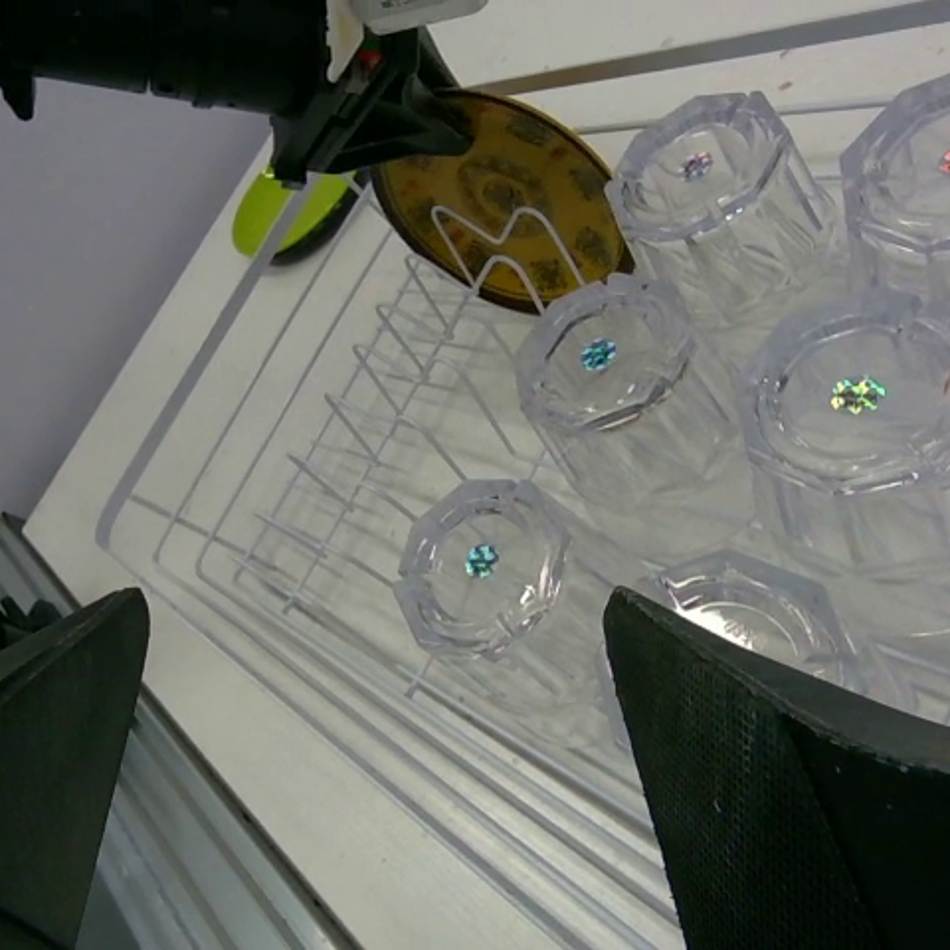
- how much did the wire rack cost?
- i can't tell the rack's price from a photo.
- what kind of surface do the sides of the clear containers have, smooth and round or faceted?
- faceted, with flat angled sides
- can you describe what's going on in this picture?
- a robot gripper holds a round brown patterned plate-like disc at a white wire rack, with several clear faceted cups nearby and another pair of dark gripper fingers in the foreground.
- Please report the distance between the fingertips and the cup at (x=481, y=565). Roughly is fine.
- around 0.12 m
